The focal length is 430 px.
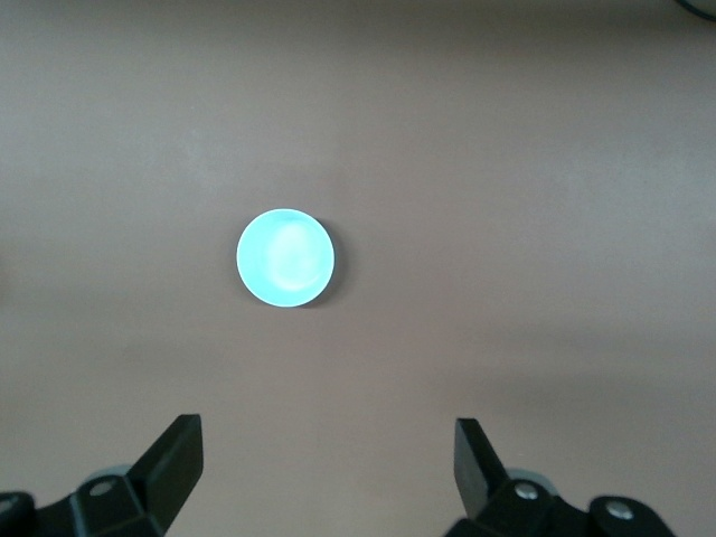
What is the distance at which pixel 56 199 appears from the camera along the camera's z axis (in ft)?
1.918

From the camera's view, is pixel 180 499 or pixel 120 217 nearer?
pixel 180 499

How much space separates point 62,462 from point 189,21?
637mm

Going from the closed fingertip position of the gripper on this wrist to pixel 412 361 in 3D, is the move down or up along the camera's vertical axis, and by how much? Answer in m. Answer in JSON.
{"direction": "down", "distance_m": 0.061}

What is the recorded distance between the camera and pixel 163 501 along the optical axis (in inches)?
4.74

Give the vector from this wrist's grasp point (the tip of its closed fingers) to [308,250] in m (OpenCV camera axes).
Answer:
(-0.057, -0.086, 0.398)

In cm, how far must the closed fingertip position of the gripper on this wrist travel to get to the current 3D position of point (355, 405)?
43.5

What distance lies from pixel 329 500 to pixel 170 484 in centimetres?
53.6

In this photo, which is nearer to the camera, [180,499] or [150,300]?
[180,499]

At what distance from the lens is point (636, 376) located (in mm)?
552

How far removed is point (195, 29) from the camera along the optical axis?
0.551 metres

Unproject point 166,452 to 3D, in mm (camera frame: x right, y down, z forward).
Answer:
(-56, 52, 123)

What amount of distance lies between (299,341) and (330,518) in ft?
0.833

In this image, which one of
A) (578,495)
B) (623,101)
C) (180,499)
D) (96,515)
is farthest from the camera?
(578,495)

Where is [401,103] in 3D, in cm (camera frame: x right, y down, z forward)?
(5.1, -21.0, 54.3)

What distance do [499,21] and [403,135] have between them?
0.179m

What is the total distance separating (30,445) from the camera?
619mm

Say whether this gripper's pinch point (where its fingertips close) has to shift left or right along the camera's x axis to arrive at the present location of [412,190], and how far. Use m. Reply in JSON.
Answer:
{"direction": "right", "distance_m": 0.076}

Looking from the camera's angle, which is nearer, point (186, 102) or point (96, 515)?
point (96, 515)

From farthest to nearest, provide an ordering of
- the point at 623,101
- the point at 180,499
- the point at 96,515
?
1. the point at 623,101
2. the point at 180,499
3. the point at 96,515

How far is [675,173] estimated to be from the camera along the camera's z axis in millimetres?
528

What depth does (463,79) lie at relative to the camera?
535 millimetres

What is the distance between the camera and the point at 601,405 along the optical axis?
1.830 feet

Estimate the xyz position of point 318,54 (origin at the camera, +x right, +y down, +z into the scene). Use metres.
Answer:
(-0.054, -0.273, 0.544)

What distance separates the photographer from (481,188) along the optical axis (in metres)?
0.545

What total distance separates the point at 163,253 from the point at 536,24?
557mm

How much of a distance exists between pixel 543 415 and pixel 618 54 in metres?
0.461
